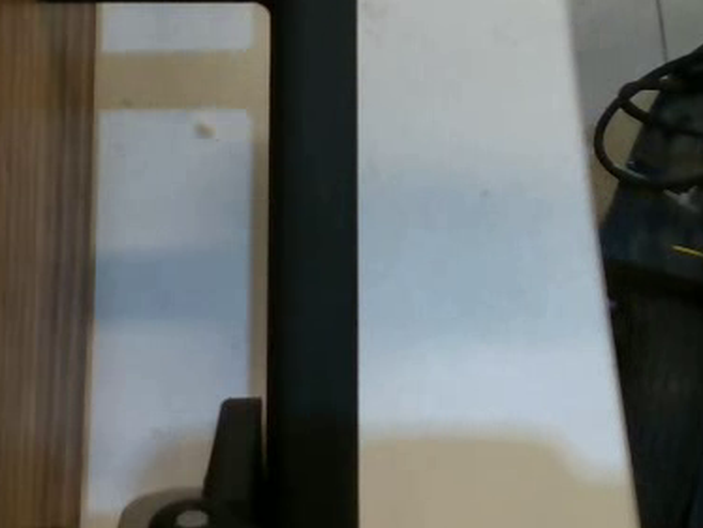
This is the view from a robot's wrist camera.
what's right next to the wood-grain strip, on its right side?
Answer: a pale white and tan surface is right next to it.
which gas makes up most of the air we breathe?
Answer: nitrogen
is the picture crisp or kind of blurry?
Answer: it's kind of blurry and low-res, with soft edges.
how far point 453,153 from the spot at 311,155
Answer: 9.9 centimetres
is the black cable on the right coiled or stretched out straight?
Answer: it's curled into a loop.
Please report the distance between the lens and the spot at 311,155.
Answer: 16.4 centimetres
